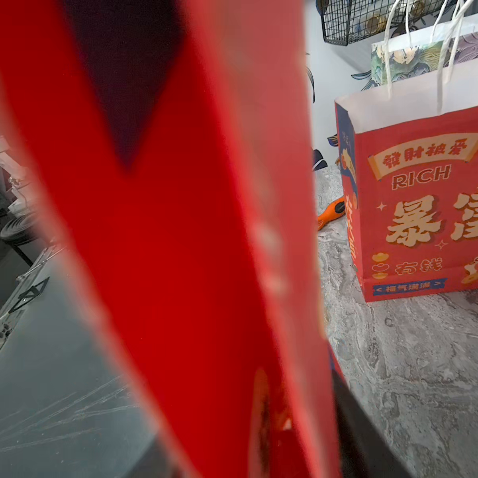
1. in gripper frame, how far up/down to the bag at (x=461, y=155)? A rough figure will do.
The gripper should go 3cm up.
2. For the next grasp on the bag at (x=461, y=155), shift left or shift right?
Right, as far as I can tell.
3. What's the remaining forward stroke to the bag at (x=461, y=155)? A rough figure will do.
Close to 21cm.
